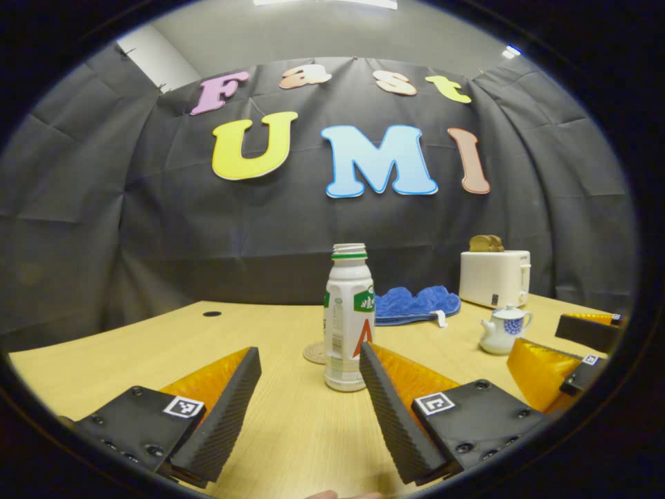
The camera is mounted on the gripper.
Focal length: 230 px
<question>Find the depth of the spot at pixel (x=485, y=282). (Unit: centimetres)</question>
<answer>about 52.5 centimetres</answer>
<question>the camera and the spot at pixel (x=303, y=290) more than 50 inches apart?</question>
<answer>no</answer>
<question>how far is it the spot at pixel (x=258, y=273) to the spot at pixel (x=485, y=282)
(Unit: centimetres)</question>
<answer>about 70.8 centimetres</answer>
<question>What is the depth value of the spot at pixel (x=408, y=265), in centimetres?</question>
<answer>about 69.2 centimetres</answer>
